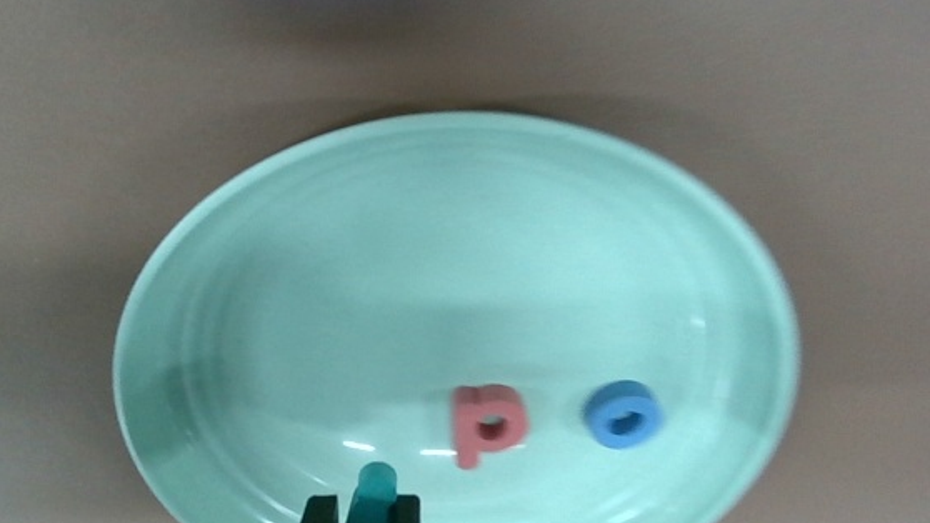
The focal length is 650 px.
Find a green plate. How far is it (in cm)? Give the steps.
Position in the image: (447, 250)
Edge pixels: (124, 308), (794, 391)
Size in the image = sqrt((794 - 124)**2 + (391 - 308)**2) = 675 px
True size ~ 18.7 cm
Depth = focal length * true size / size in the image = 650 * 18.7 / 675 = 18.0 cm
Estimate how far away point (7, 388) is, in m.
0.22
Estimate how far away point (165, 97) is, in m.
0.17
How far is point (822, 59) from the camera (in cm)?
16.1
